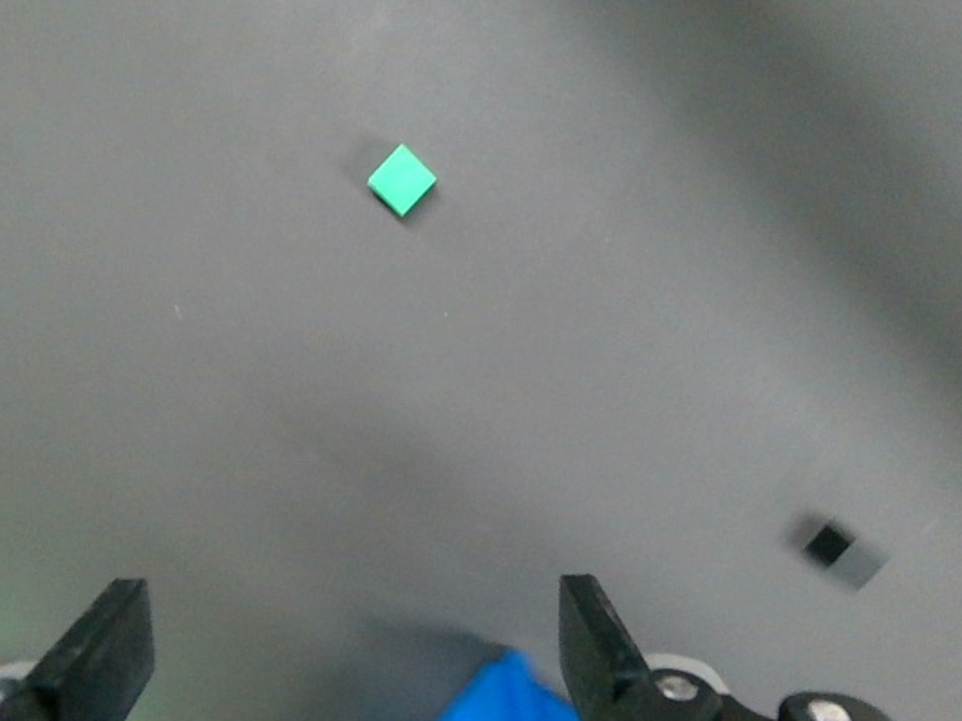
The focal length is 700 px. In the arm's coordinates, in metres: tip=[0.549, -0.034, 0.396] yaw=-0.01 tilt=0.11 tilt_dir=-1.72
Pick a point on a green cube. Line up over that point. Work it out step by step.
Green cube: at (400, 183)
Spot straight below the gripper: (396, 335)
Error right in the picture ≈ 0.006 m
Error up in the picture ≈ 0.117 m
Picture right, in the arm's axes = (cos(yaw), sin(yaw)) = (cos(-0.01), sin(-0.01)) = (1.000, -0.010)
Picture up, in the arm's axes = (-sin(yaw), cos(yaw)) = (0.010, 1.000)
Move = error right * picture right + error up * picture up = 0.006 * (1.000, -0.010) + 0.117 * (0.010, 1.000) = (0.007, 0.117) m
Goal = tip + move = (0.549, -0.034) + (0.007, 0.117) = (0.556, 0.083) m
Length of the move = sqrt(0.007^2 + 0.117^2) = 0.117 m
Lined up before moving (within 0.02 m)? 0.117 >= 0.02, so no
